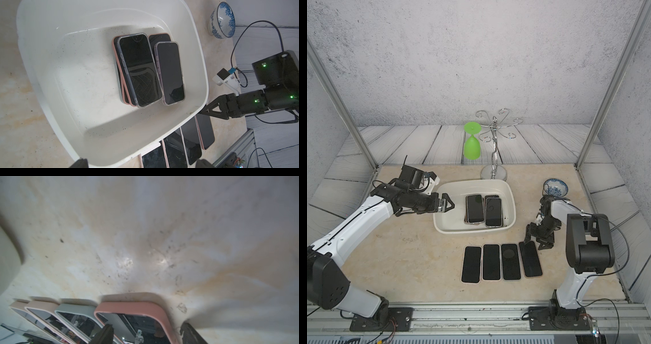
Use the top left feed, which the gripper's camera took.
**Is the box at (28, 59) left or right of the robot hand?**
Left.

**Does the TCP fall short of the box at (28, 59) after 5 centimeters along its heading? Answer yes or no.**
Yes.

